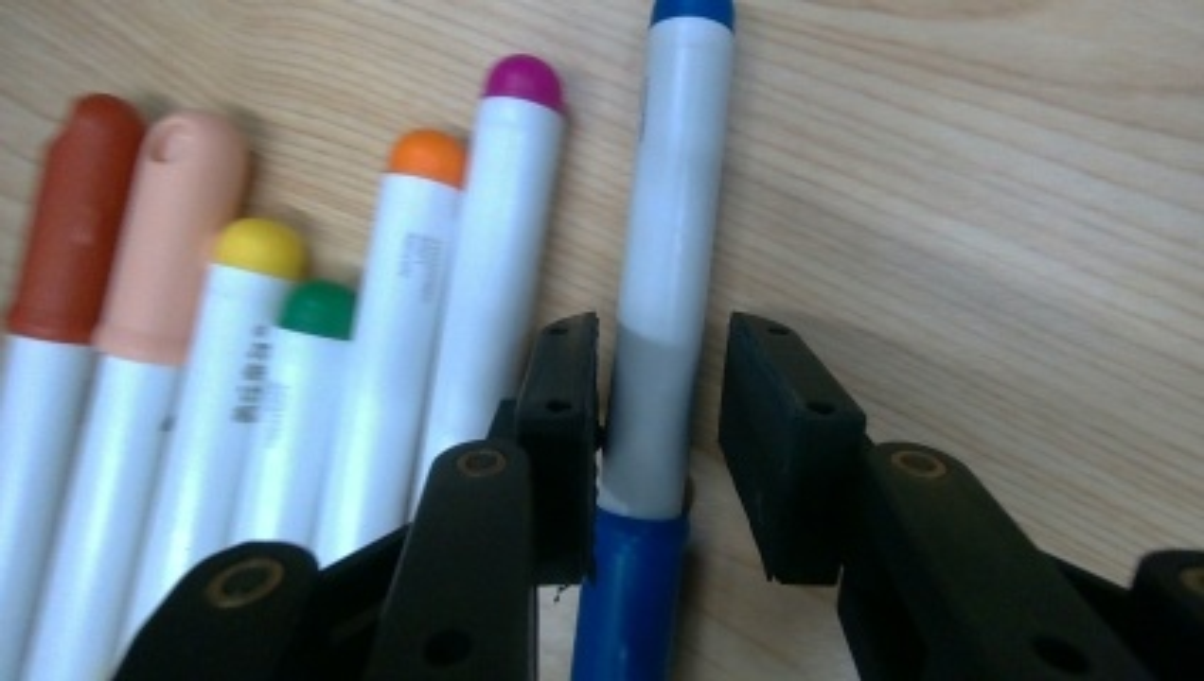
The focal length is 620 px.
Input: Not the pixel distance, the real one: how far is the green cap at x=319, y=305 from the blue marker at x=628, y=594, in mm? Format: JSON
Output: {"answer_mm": 73}
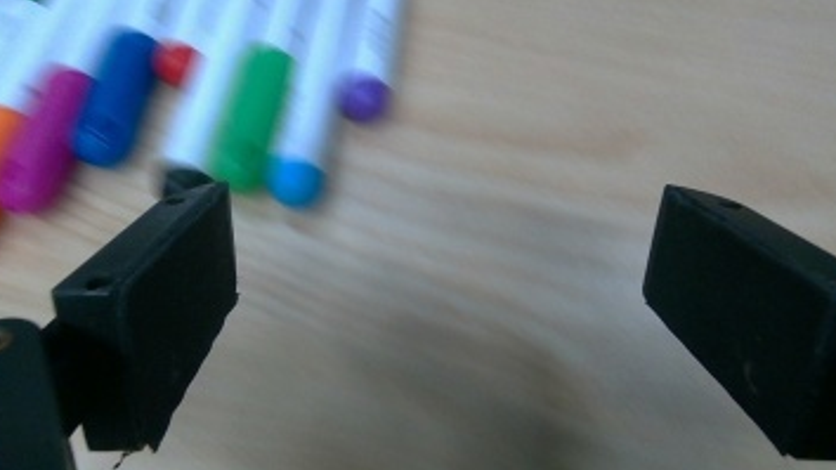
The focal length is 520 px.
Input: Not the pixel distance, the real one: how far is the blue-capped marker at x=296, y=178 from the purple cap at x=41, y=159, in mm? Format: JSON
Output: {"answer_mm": 75}
